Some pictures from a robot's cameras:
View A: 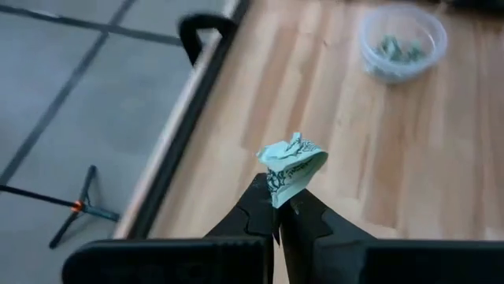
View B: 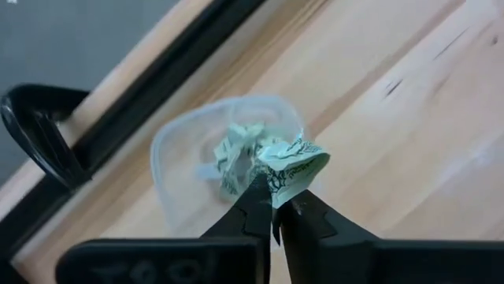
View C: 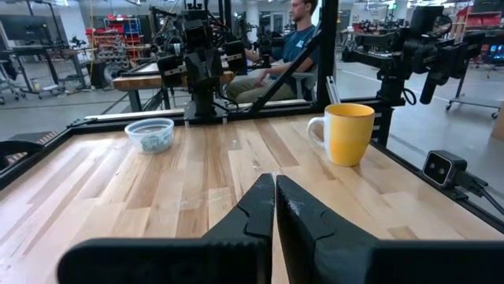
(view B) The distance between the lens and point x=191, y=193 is 193 millimetres.
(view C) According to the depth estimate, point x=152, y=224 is 354 millimetres from the camera.
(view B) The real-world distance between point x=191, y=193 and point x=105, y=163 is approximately 70 millimetres.
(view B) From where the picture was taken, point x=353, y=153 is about 184 millimetres away.
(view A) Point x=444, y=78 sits 350 millimetres from the camera.
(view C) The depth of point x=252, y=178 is 457 millimetres.
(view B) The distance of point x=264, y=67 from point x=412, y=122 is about 112 millimetres.
